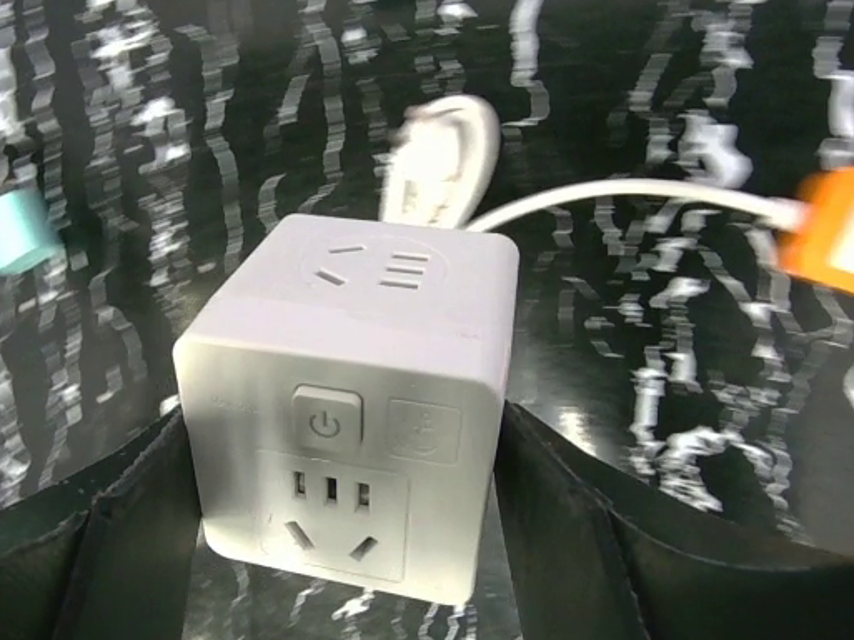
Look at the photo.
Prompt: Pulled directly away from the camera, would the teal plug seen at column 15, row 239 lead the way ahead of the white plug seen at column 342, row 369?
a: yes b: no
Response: a

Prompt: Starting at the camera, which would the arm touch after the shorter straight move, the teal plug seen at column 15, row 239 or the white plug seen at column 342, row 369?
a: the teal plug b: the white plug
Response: b

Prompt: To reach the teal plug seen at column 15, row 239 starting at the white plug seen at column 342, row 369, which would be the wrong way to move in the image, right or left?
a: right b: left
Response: a

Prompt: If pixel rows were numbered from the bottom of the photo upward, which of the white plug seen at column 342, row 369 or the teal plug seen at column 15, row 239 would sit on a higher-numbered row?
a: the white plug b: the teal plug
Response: b

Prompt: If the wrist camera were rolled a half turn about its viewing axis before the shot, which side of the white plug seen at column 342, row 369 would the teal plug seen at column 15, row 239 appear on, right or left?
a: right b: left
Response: a

